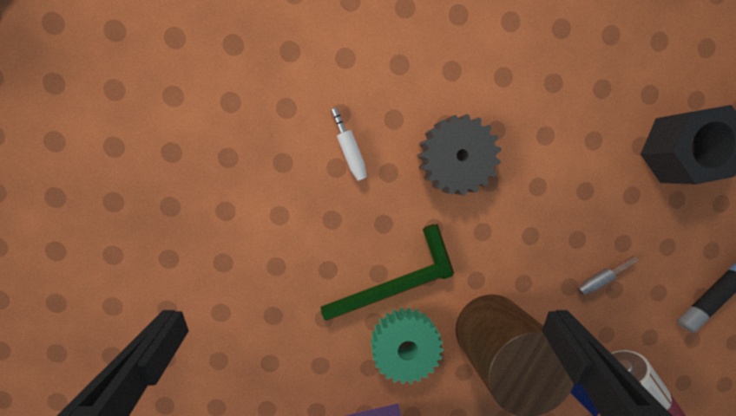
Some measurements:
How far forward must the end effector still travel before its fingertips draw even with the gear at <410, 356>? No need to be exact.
Roughly 6 centimetres
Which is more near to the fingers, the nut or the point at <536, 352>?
The point at <536, 352>
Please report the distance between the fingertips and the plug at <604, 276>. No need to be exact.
Roughly 17 centimetres
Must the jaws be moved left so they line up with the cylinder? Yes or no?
No
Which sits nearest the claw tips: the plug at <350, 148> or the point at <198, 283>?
The plug at <350, 148>
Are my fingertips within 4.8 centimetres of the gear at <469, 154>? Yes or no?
No
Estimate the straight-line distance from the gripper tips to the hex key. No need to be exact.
Roughly 9 centimetres
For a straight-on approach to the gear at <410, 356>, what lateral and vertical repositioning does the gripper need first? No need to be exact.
Right by 3 centimetres, down by 9 centimetres
